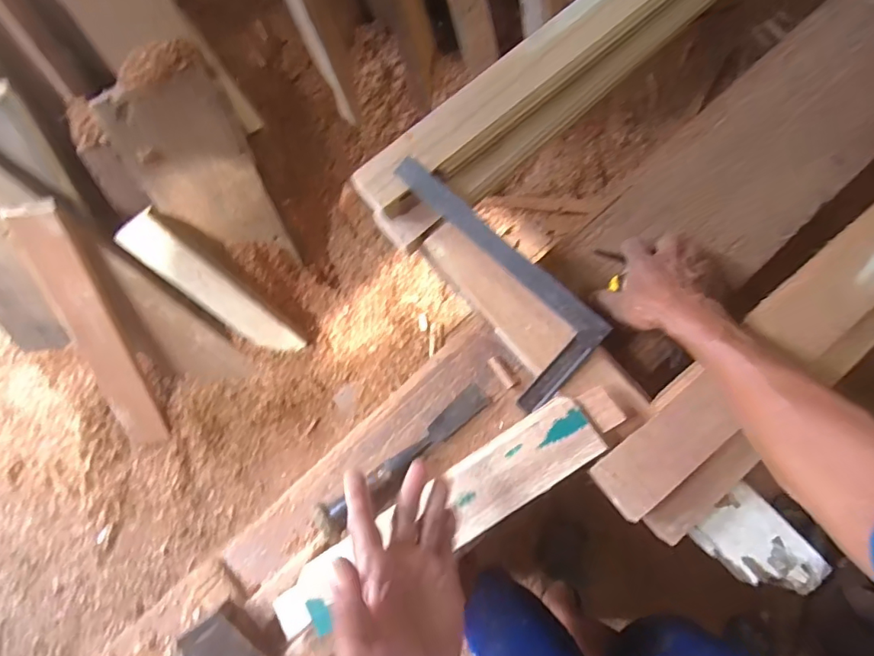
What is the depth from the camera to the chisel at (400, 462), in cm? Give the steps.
Opposite edges: (320, 530), (489, 398)
True size parallel to the image plane ≈ 25.3 cm
Size in the image = √((489 − 320)² + (530 − 398)²) = 214 px
Focal length ≈ 500 px
Distance = focal length × true size ÷ size in the image = 500 × 25.3 ÷ 214 = 59.1 cm
